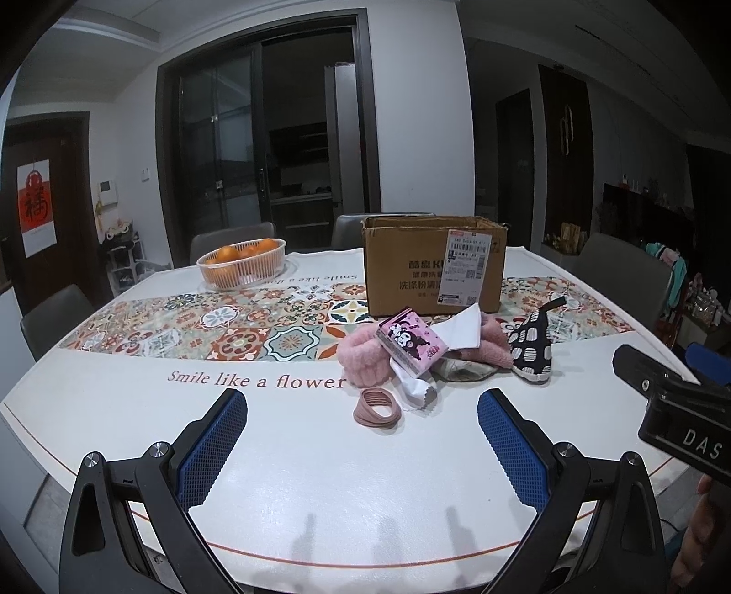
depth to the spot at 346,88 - 54.3in
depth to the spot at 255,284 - 25.9in
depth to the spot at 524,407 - 10.3in
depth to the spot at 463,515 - 6.7in
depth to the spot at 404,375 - 11.4in
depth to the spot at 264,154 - 59.1in
